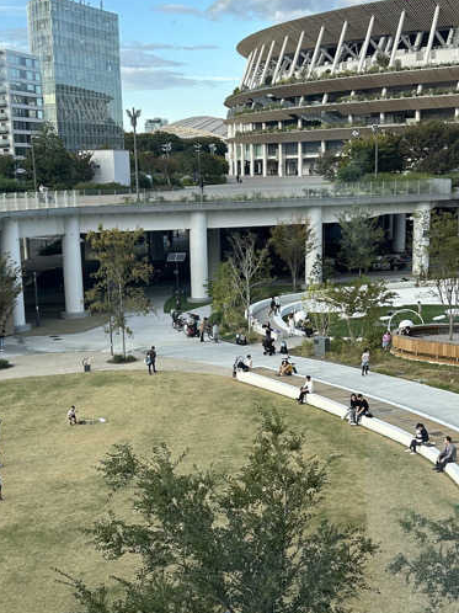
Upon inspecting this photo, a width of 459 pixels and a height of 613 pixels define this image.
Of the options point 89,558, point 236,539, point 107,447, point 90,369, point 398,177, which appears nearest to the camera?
point 236,539

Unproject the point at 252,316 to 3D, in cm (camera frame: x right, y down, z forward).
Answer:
(138, 67, 5464)

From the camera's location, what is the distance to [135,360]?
44456mm

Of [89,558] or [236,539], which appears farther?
[89,558]

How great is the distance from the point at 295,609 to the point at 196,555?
137cm

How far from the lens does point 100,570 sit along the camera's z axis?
2047 cm

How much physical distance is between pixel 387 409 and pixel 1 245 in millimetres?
28021

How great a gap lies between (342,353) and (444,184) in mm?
31491

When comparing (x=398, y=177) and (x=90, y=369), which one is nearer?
(x=90, y=369)

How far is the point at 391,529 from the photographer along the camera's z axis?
22.7 meters

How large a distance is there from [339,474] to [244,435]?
5088mm

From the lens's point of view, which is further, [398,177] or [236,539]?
[398,177]

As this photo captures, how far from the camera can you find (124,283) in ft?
160

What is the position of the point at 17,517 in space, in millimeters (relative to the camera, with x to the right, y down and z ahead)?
(-5651, 5640, 24081)

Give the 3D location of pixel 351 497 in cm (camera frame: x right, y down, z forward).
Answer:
(334, 526, 2483)

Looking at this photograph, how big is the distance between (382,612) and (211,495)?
817 cm

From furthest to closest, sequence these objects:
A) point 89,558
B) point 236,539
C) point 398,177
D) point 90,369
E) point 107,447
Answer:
point 398,177 > point 90,369 > point 107,447 > point 89,558 > point 236,539

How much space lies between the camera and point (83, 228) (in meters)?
57.7

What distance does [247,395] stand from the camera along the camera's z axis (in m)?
37.2

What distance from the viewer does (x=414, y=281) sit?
68101mm

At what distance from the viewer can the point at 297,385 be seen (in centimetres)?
3760

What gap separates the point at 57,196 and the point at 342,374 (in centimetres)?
2442

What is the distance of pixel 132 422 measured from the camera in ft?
110
